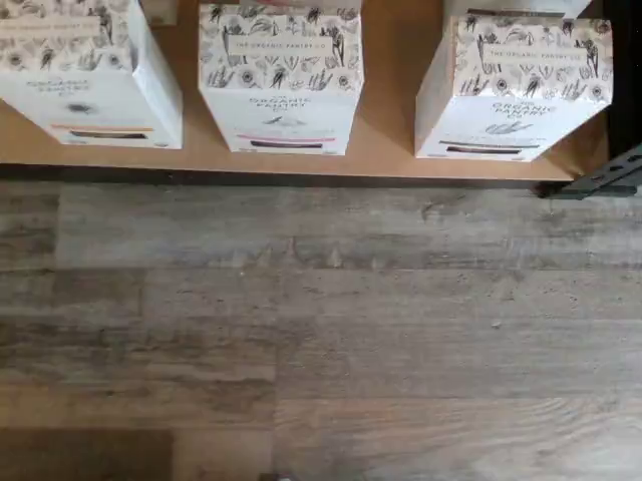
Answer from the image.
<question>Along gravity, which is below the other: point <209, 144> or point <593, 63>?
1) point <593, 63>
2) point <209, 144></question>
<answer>2</answer>
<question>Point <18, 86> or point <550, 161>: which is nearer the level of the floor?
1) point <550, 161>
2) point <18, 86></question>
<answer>1</answer>
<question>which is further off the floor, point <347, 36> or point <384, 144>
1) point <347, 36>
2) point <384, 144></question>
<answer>1</answer>
